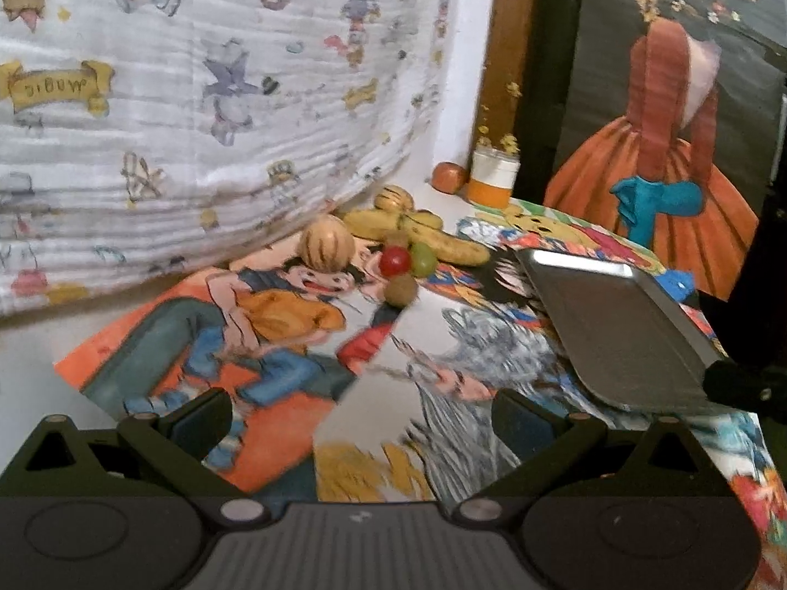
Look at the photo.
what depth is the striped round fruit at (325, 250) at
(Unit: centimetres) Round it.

35 centimetres.

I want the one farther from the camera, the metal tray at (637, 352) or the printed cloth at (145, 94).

The metal tray.

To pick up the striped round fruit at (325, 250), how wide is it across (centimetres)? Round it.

5 centimetres.

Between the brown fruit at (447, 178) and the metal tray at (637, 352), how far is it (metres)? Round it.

0.49 metres.

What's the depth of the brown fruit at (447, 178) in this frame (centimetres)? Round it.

71 centimetres.

